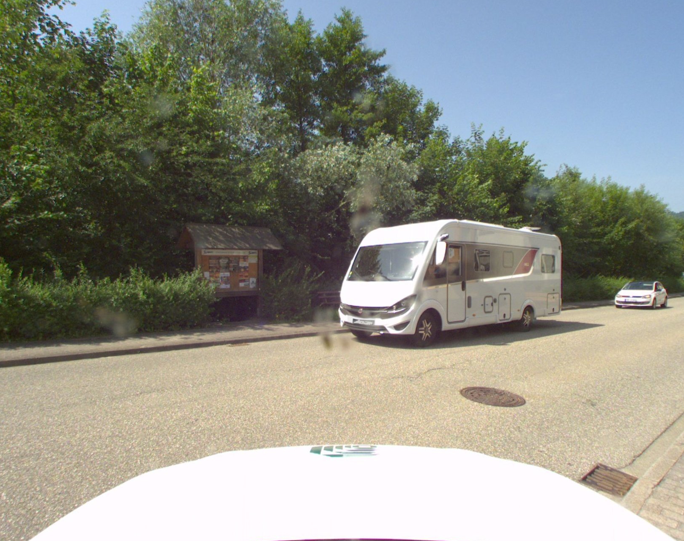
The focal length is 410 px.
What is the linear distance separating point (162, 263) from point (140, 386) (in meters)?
7.23

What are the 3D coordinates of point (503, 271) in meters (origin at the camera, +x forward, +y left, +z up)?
(10.40, -4.05, -0.04)

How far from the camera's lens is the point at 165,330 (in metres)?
9.32

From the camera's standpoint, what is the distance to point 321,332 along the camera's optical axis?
10257 mm

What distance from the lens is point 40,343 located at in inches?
294

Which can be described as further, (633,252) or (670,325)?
(633,252)

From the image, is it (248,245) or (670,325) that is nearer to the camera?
(248,245)

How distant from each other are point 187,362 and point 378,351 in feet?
11.3

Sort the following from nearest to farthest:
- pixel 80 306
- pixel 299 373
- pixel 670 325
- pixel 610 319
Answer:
pixel 299 373 → pixel 80 306 → pixel 670 325 → pixel 610 319

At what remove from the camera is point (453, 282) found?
8963 mm

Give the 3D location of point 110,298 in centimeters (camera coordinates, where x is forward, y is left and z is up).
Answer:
(853, 486, -59)

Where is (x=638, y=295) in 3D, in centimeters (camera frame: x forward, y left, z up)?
(2115, -1519, -132)

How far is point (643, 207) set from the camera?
36118 mm

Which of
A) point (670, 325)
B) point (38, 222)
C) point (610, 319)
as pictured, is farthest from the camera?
point (610, 319)

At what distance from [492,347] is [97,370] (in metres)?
7.21

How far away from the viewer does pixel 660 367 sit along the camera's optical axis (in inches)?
294

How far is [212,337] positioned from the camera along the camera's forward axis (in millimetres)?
8728

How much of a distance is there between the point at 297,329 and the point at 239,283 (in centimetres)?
273

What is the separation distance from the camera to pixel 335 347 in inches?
320

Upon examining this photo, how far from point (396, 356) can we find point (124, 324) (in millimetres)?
5879

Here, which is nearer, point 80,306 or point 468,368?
point 468,368

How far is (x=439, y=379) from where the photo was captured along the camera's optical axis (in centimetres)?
600

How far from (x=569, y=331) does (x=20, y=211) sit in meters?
14.2
